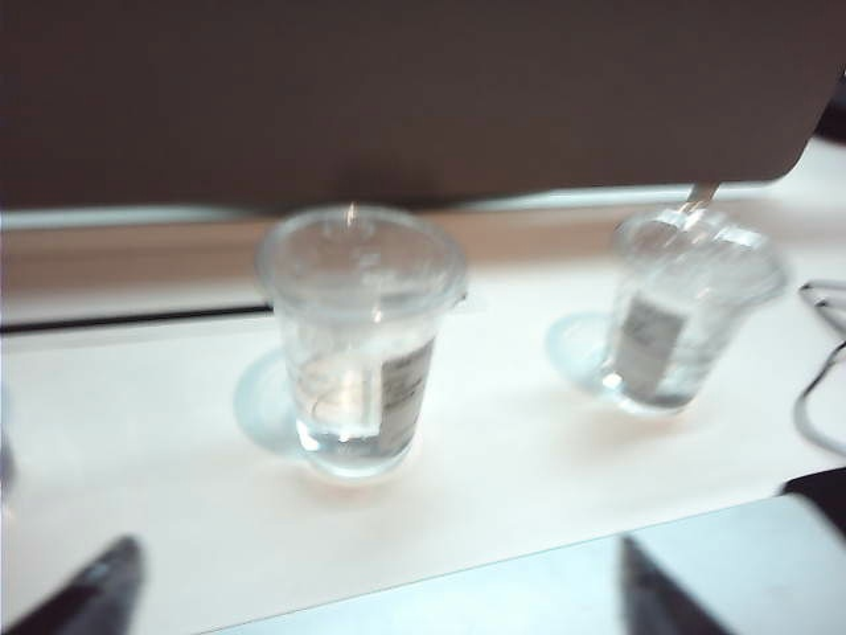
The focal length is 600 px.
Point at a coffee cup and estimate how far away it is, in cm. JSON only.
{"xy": [358, 345], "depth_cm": 25.2}
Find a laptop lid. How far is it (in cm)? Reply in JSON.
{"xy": [554, 597], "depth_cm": 25.7}
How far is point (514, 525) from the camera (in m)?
0.310
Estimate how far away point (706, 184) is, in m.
0.634
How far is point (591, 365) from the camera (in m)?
0.422
